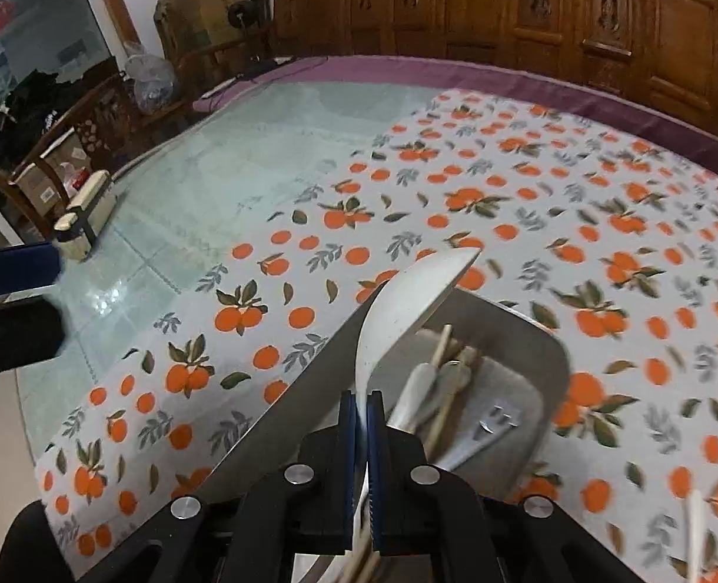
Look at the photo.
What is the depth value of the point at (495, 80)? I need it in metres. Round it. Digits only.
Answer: 0.86
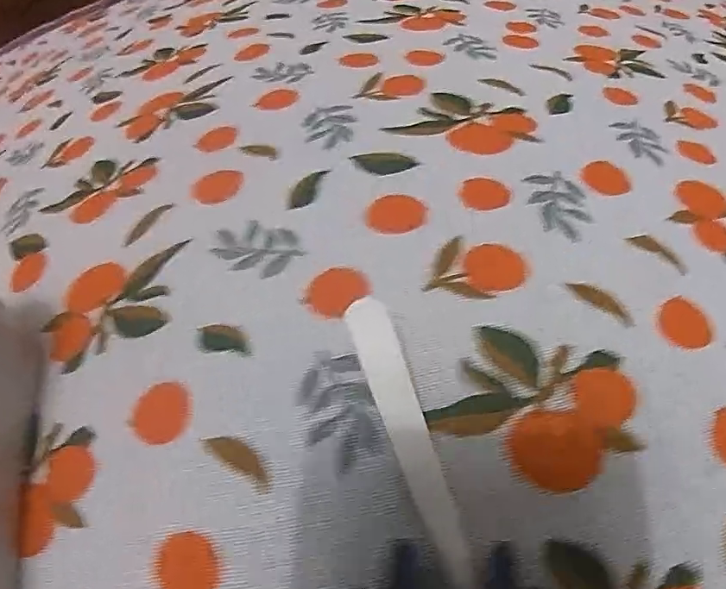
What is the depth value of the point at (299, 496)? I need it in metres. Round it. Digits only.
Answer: 0.13
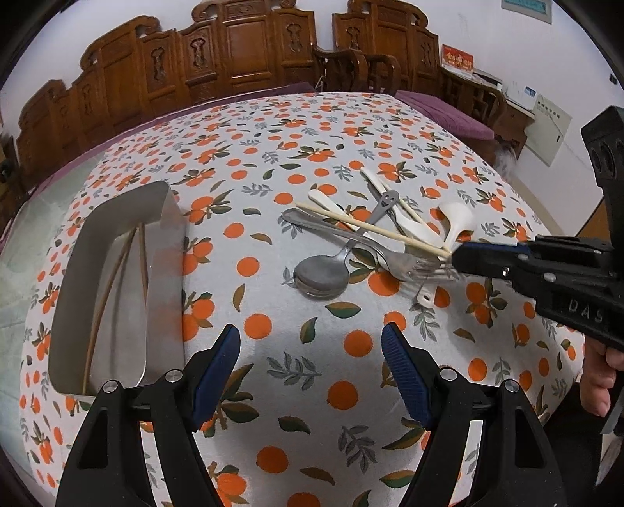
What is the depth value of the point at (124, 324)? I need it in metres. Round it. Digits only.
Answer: 0.17
